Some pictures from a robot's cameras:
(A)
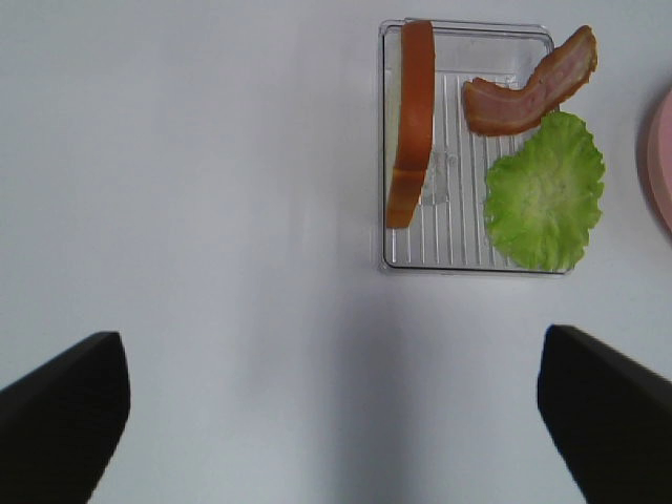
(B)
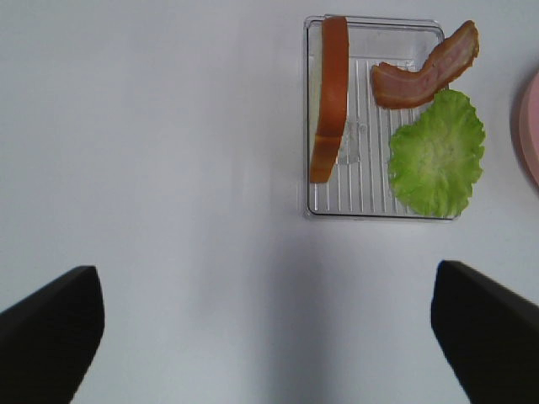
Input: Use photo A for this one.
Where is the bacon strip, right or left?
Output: right
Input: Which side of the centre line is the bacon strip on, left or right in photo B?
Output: right
